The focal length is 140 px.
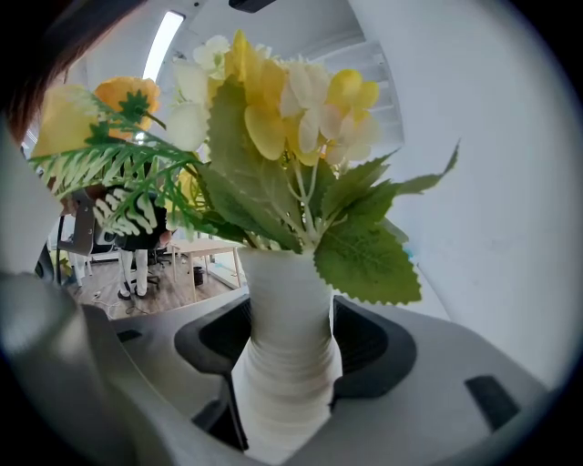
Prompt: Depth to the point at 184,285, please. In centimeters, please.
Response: The camera sees the point at 184,285 at a depth of 195.3 centimeters.

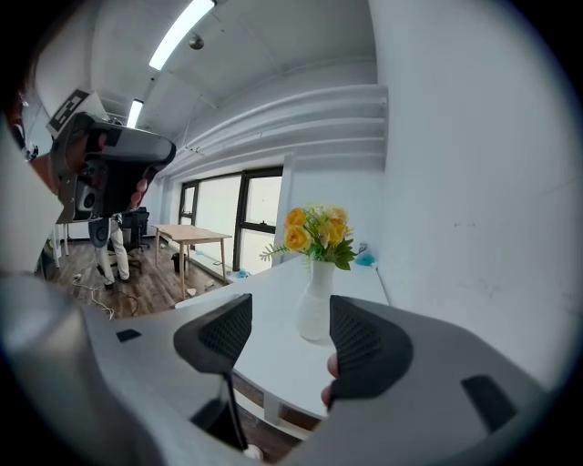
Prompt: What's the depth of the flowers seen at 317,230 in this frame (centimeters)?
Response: In this image, the depth of the flowers seen at 317,230 is roughly 24.5 centimeters.

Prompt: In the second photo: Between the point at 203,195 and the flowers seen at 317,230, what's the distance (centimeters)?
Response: distance from the point at 203,195 to the flowers seen at 317,230 is roughly 326.7 centimeters

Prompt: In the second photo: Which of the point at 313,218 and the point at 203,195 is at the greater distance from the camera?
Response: Checking the point at 313,218 against the point at 203,195, the farther from the camera turns out to be the point at 203,195.

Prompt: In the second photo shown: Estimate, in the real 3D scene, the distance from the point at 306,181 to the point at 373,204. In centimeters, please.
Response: The actual distance between the point at 306,181 and the point at 373,204 is close to 64.6 centimeters.

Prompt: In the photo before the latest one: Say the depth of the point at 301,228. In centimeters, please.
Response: The camera sees the point at 301,228 at a depth of 6.8 centimeters.

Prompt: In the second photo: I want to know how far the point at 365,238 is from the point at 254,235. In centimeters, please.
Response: The point at 254,235 lies at a distance from the point at 365,238 of about 161.9 centimeters.

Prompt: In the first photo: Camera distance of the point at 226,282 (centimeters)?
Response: The photo places the point at 226,282 at a depth of 228.2 centimeters.

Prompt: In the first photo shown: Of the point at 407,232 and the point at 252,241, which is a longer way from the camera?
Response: Ranking the point at 407,232 and the point at 252,241 by depth, the farther comes out as the point at 407,232.

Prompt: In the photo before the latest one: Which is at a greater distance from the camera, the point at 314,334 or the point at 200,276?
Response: Between the point at 314,334 and the point at 200,276, the more distant from the lens is the point at 200,276.

